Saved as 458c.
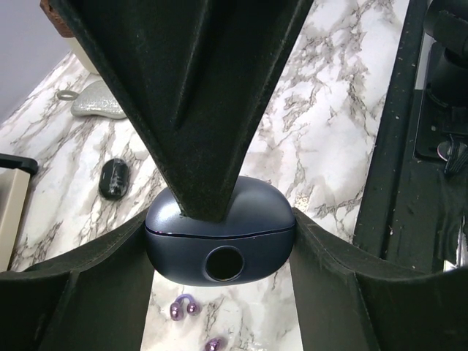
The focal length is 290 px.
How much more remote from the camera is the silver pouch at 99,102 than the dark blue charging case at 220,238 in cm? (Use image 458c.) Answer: Around 40.2 cm, I think.
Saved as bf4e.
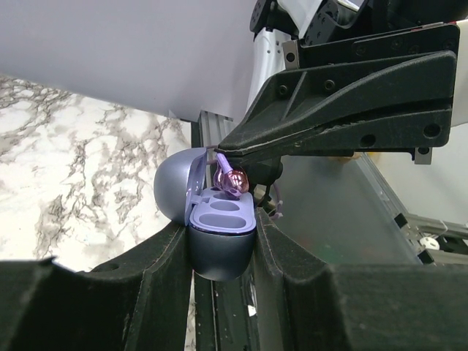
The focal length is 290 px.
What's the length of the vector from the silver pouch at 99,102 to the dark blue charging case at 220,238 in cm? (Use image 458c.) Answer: Best guess: 49.4 cm.
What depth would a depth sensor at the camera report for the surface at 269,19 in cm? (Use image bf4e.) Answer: It's about 46.6 cm away.
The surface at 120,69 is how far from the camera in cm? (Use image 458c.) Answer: It's 7.5 cm away.
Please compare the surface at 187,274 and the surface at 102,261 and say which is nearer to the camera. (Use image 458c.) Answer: Closer: the surface at 102,261
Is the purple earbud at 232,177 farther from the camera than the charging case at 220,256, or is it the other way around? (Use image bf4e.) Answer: The purple earbud, I'd say.
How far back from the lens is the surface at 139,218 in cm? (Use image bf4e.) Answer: 45.7 cm, roughly.
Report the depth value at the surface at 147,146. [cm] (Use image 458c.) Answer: Maybe 8.6 cm.
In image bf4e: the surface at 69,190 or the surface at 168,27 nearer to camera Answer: The surface at 69,190, it seems.
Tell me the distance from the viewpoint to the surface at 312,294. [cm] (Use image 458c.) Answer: Roughly 9.6 cm.
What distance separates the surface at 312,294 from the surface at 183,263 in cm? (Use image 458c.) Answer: My estimate is 4.8 cm.
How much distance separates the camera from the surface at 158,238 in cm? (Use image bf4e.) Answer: Roughly 10.1 cm.
